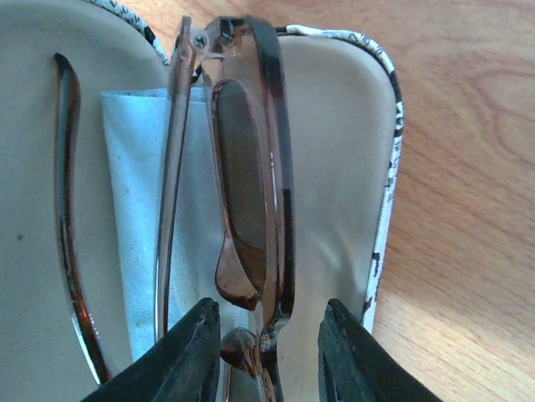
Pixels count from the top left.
Measure how far the open case at <343, 126> is from the gripper's fingertips. Use cm.
About 5.8 centimeters.
